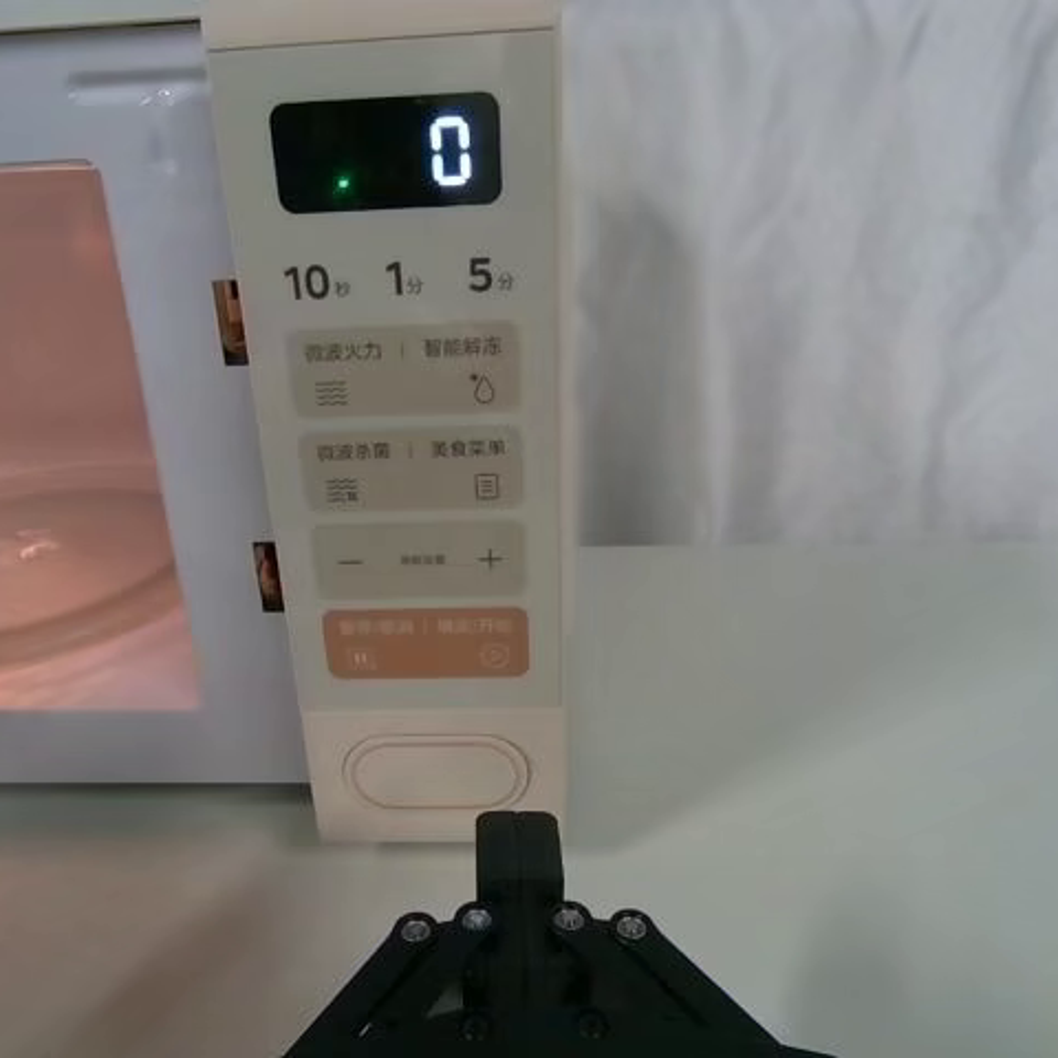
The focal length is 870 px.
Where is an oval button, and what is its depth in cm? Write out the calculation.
Position in the image: (435, 774)
Edges: (344, 773), (527, 773)
Span in the image = 527 - 344 = 183 px
Real span ≈ 5.7 cm
Distance from the camera = focal length · real span / span in the image = 870 · 5.7 / 183 = 27.1 cm
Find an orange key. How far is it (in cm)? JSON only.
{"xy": [428, 640], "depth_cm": 25.1}
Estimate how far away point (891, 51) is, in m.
0.490
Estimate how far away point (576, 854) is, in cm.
29.3
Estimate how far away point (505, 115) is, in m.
0.196
